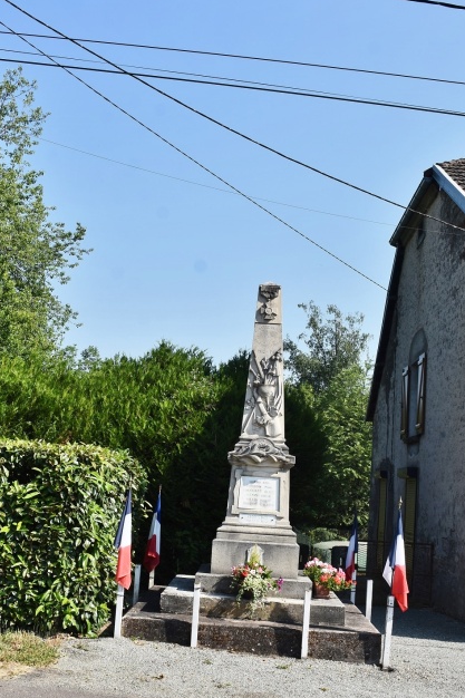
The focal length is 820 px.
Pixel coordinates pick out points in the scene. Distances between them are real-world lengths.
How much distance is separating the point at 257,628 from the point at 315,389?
47.1m

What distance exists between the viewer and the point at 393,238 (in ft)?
67.4

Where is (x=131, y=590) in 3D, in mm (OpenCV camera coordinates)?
(-1516, 3607, 12125)

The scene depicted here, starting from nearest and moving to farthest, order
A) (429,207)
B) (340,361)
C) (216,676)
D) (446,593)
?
(216,676) → (446,593) → (429,207) → (340,361)

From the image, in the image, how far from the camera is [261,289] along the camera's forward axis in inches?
492

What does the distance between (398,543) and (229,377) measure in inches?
265

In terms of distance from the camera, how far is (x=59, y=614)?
9105 mm

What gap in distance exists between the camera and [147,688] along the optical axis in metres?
7.47

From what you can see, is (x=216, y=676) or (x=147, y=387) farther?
(x=147, y=387)

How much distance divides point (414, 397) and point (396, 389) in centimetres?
251

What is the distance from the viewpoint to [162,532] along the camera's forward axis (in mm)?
14106

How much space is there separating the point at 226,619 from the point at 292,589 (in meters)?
1.01

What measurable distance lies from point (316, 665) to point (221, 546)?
7.85 feet

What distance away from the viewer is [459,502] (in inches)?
534

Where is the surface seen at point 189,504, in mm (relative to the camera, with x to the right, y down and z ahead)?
(-750, 2688, 14097)

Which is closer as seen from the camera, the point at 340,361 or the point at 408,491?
the point at 408,491

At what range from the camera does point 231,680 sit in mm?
7943

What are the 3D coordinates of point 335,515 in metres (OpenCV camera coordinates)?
(5.06, 8.23, 40.27)

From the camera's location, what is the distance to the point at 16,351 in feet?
80.2

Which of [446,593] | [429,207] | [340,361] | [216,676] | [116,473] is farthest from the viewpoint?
[340,361]

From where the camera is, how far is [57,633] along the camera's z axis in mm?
9284

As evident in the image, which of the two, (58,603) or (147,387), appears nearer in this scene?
(58,603)

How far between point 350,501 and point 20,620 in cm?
3550
